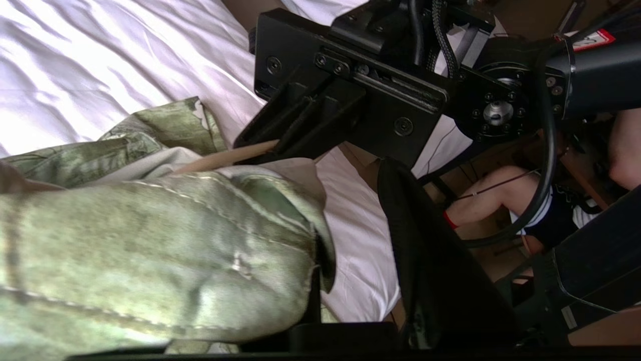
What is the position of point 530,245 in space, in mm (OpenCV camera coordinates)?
(790, 227, 1213)

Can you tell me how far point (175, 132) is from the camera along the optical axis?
0.42m

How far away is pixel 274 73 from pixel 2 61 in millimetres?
396

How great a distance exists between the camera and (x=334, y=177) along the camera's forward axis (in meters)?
0.56

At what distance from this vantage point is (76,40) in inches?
16.61

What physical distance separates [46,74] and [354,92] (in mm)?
425

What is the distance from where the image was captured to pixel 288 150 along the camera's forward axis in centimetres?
13.0

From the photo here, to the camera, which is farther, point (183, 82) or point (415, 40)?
point (183, 82)

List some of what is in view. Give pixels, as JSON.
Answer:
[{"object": "shirt", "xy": [150, 250]}, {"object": "hanger wire", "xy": [225, 156]}]

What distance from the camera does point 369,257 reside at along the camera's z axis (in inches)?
20.88

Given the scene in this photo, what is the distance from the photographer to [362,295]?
49.7cm

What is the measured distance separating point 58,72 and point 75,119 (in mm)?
67

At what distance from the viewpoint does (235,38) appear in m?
0.59

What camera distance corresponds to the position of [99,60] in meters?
0.43

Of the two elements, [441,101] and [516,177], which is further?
[516,177]

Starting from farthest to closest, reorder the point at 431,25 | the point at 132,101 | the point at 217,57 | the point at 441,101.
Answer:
the point at 217,57, the point at 132,101, the point at 431,25, the point at 441,101

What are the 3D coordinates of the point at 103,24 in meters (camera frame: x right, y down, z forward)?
(-0.307, -0.227, 0.450)

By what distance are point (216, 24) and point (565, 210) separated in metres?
1.29
